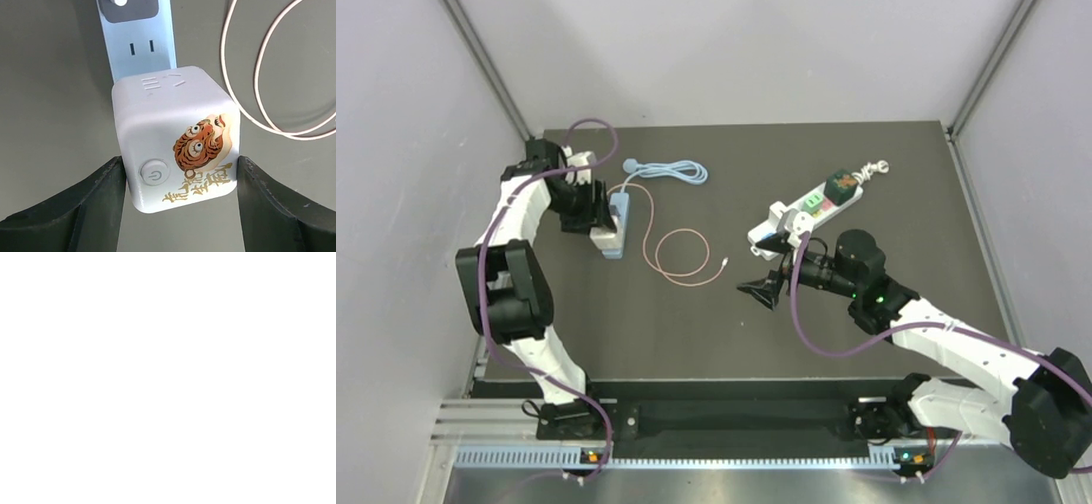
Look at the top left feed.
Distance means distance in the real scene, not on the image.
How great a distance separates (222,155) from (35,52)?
0.14m

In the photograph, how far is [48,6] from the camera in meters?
0.18

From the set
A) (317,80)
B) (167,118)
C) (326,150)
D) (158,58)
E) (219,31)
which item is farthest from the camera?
(326,150)

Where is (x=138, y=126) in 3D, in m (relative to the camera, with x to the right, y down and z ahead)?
(-0.012, 0.000, 0.121)

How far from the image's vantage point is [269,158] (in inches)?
11.65

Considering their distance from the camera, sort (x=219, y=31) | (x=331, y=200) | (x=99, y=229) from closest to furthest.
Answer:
(x=99, y=229) < (x=219, y=31) < (x=331, y=200)

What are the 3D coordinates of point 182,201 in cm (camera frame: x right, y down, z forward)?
(0.7, 3.8, 14.3)

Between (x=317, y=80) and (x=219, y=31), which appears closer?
(x=219, y=31)

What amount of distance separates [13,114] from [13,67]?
0.03m

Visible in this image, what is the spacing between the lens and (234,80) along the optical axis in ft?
0.80

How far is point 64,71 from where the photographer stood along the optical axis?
204 mm

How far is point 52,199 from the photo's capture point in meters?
0.09

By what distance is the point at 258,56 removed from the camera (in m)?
0.24

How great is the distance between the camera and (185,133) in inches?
4.94

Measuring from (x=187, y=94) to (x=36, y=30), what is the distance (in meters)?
0.12

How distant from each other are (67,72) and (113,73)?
4.0cm

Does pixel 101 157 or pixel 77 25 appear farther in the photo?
pixel 101 157

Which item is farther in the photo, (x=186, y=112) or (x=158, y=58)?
(x=158, y=58)

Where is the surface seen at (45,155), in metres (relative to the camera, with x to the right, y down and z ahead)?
(-0.096, 0.023, 0.227)

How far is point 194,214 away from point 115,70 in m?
0.18

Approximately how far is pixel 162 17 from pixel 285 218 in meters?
0.15

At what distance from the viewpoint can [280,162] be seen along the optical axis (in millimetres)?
303

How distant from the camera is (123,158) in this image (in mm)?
129
